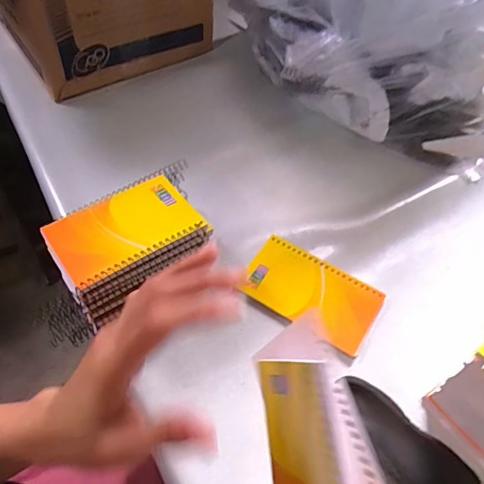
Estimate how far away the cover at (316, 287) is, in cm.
44.1
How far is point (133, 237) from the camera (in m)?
0.397
